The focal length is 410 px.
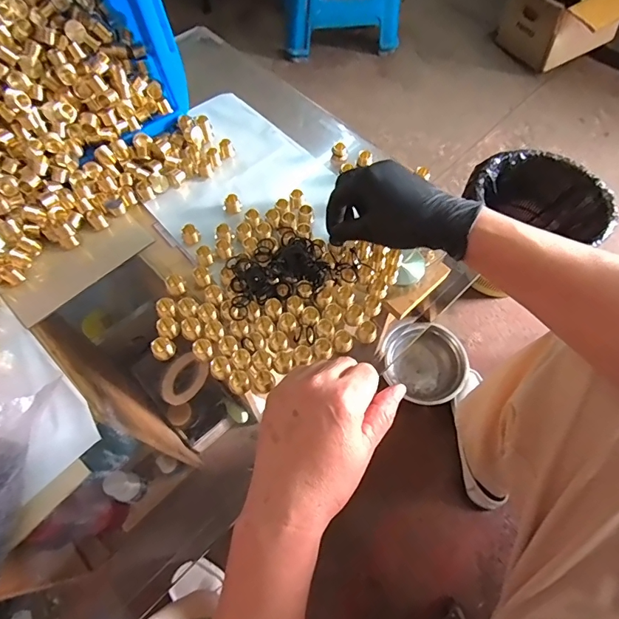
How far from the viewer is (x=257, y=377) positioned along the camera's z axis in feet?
1.281

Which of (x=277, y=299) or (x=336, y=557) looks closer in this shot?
(x=277, y=299)

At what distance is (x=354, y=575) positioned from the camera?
2.435ft

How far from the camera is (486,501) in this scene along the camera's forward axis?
74.1 cm

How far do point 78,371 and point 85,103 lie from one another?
308mm

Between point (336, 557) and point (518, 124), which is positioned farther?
point (518, 124)

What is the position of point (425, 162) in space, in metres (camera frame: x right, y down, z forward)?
(0.344, -0.436, 1.212)

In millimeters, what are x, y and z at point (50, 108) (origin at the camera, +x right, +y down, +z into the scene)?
(-295, -228, 467)

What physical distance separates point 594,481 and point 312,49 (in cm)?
145.0

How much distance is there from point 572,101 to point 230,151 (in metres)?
1.350

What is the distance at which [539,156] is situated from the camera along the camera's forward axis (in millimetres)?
895

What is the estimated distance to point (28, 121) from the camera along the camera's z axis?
17.90 inches

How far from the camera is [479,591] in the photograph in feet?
2.371

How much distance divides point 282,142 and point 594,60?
1477mm

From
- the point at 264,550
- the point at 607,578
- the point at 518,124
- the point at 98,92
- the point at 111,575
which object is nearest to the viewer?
the point at 264,550

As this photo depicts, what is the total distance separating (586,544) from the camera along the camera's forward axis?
15.45 inches

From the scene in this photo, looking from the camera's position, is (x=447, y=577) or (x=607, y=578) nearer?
(x=607, y=578)

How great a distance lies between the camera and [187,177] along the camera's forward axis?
1.683 feet

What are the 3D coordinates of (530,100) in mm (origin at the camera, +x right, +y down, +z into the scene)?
(714, -676, 1322)

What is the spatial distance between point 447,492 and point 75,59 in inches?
35.56

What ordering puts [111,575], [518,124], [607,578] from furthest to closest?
[518,124]
[111,575]
[607,578]

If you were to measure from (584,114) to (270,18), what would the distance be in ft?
3.546

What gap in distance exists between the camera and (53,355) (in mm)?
409
